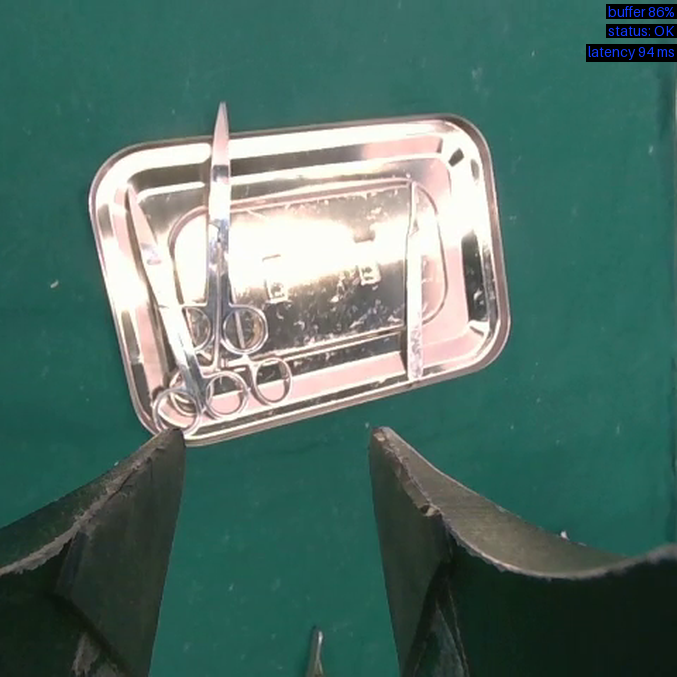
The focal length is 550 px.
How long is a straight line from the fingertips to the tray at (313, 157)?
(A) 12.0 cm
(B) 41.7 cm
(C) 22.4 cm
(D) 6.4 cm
(C)
